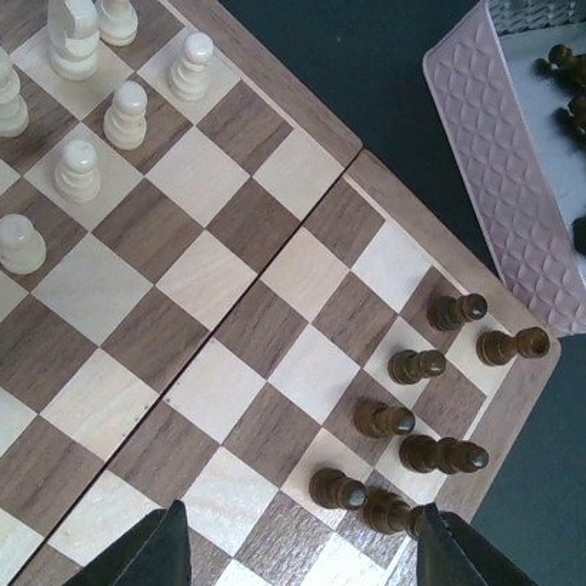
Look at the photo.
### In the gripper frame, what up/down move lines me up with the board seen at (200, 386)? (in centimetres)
Go 3.4 cm down.

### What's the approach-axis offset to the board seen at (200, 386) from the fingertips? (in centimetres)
I'd say 11.3 cm.

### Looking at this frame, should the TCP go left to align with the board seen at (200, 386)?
yes

